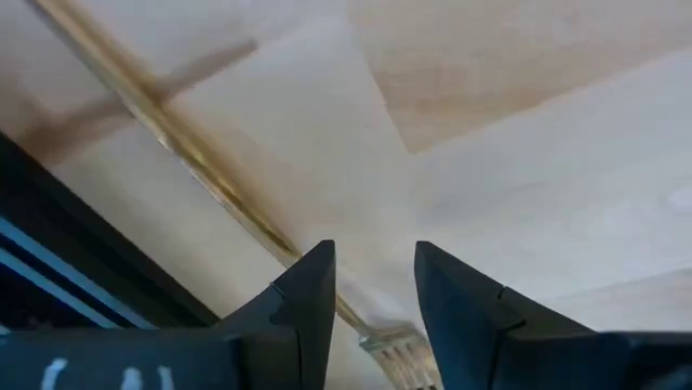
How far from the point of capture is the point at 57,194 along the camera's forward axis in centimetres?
12.2

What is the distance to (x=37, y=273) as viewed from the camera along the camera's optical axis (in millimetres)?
127

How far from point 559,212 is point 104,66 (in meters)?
0.154

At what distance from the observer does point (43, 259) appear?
124 millimetres

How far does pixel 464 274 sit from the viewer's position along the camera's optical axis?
3.22 inches

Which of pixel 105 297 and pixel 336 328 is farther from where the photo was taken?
pixel 336 328

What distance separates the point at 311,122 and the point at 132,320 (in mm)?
118

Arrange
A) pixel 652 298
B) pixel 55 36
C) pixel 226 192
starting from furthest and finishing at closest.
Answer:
1. pixel 652 298
2. pixel 226 192
3. pixel 55 36

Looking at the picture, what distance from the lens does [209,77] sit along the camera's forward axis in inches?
3.72

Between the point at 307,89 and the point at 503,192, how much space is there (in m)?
0.076

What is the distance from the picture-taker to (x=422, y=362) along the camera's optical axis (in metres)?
0.192

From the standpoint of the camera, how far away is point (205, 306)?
6.72 inches

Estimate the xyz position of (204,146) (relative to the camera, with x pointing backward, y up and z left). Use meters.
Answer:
(-0.110, 0.016, 0.045)

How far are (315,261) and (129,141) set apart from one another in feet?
0.241

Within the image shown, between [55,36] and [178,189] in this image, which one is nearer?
[55,36]

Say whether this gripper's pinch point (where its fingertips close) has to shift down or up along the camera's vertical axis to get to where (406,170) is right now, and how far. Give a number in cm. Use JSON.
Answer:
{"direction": "up", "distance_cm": 2.8}

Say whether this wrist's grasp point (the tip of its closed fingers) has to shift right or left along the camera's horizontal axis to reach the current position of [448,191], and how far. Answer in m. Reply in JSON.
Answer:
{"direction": "right", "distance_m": 0.024}

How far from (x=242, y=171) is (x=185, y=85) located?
0.032 m

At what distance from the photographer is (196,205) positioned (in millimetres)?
127

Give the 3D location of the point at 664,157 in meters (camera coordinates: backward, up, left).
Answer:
(-0.113, 0.013, -0.103)

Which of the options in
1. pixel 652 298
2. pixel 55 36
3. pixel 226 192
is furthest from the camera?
pixel 652 298

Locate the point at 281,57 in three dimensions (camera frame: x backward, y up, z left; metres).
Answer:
(-0.090, 0.036, 0.017)

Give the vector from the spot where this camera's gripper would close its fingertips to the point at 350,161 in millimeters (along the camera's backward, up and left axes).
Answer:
(-2, 30, 9)

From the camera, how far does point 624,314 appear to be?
17.8cm

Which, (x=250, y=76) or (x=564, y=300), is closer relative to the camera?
(x=250, y=76)

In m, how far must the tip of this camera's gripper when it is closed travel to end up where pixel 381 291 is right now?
0.055

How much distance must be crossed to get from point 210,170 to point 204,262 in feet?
0.169
